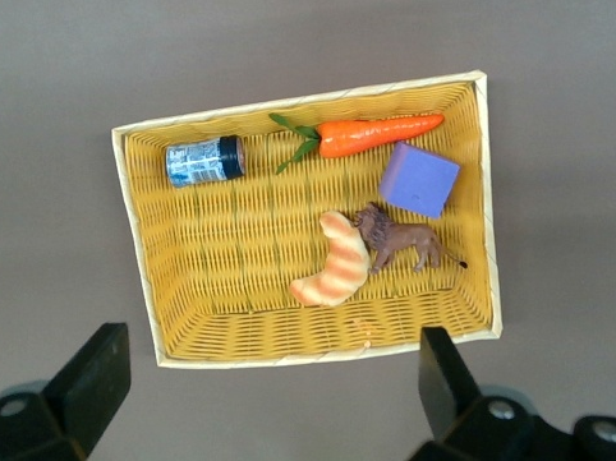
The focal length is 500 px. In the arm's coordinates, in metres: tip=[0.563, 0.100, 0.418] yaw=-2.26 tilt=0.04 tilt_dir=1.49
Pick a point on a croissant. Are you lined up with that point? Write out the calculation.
Croissant: at (344, 273)
Where the gripper would land: (312, 159)
Offset right in the picture ~ 0.035 m
Offset up in the picture ~ -0.128 m
Picture right, in the arm's axes = (cos(yaw), sin(yaw)) = (cos(-2.26), sin(-2.26)) = (-0.636, -0.772)
Picture up, in the arm's axes = (-sin(yaw), cos(yaw)) = (0.772, -0.636)
Move = offset right * picture right + offset up * picture up = 0.035 * (-0.636, -0.772) + (-0.128) * (0.772, -0.636) = (-0.121, 0.054) m
Goal = tip + move = (0.563, 0.100) + (-0.121, 0.054) = (0.442, 0.154) m
Distance to move = sqrt((-0.121)**2 + 0.054**2) = 0.133 m
Lined up (within 0.02 m)? 0.133 >= 0.02, so no
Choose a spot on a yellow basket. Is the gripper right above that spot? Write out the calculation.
Yellow basket: at (223, 248)
Where the gripper would land: (312, 159)
Offset right in the picture ~ -0.109 m
Offset up in the picture ~ -0.108 m
Picture right, in the arm's axes = (cos(yaw), sin(yaw)) = (cos(-2.26), sin(-2.26)) = (-0.636, -0.772)
Picture up, in the arm's axes = (-sin(yaw), cos(yaw)) = (0.772, -0.636)
Move = offset right * picture right + offset up * picture up = -0.109 * (-0.636, -0.772) + (-0.108) * (0.772, -0.636) = (-0.014, 0.153) m
Goal = tip + move = (0.563, 0.100) + (-0.014, 0.153) = (0.549, 0.253) m
Distance to move = sqrt((-0.014)**2 + 0.153**2) = 0.154 m
Lined up (within 0.02 m)? 0.154 >= 0.02, so no
